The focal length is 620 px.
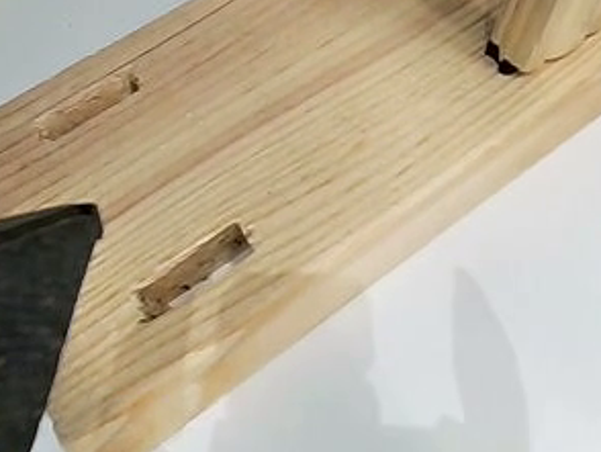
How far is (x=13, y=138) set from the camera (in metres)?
0.227

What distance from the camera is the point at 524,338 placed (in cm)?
17.5

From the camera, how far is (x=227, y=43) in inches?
8.94

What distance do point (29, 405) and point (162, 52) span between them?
0.170 m

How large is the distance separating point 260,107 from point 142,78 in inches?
1.93

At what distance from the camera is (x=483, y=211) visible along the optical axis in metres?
0.197

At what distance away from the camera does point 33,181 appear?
0.705 ft

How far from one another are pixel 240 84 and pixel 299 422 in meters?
0.111

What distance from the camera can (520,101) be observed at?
7.22 inches

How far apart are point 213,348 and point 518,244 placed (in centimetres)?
9.6

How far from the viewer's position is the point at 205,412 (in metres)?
0.190

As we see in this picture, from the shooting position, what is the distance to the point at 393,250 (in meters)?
0.187

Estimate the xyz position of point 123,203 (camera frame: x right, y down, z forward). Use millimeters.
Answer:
(-54, -7, 202)

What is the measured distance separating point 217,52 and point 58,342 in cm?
15.3

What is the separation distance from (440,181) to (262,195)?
54 mm

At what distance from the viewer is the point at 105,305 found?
0.185m

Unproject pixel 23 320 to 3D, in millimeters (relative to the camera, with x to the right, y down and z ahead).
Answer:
(-35, 12, 87)

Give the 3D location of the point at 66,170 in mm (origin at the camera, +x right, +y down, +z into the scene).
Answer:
(-75, -19, 214)
